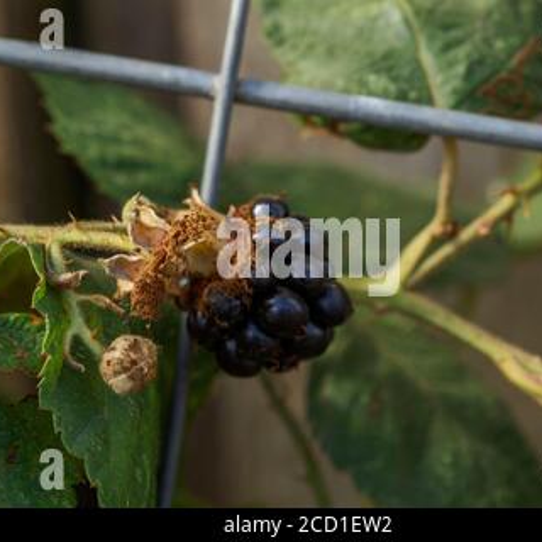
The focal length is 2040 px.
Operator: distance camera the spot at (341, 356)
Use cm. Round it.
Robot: 32
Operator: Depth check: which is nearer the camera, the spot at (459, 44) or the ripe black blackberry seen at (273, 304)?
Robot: ripe black blackberry seen at (273, 304)
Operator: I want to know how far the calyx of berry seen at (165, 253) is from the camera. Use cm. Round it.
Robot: 25
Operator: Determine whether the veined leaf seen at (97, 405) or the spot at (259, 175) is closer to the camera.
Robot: veined leaf seen at (97, 405)
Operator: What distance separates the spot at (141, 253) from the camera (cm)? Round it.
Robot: 25
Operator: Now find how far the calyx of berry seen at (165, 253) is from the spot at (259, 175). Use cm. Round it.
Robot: 12
